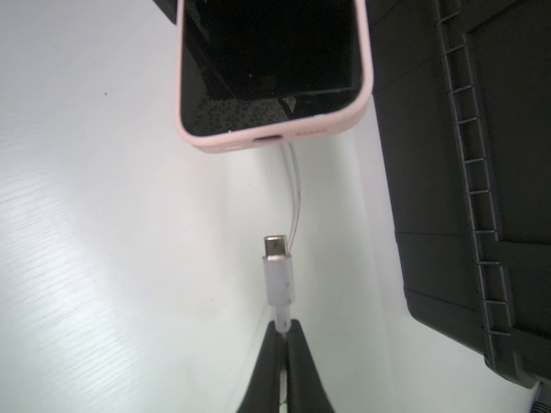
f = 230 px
Work out how far the spot at pixel (138, 67) is from the camera's viewpoint. Round it.
8 in

How far into the scene is the spot at pixel (81, 213), counting from the camera? Round it.
7 in

Guess how far the spot at pixel (48, 243) is from the lens. Round it.
7 in

Where along the depth axis is the spot at pixel (104, 285), counting from the camera? Round it.
7 in

Report the depth value at the spot at pixel (205, 257). Round it.
8 in

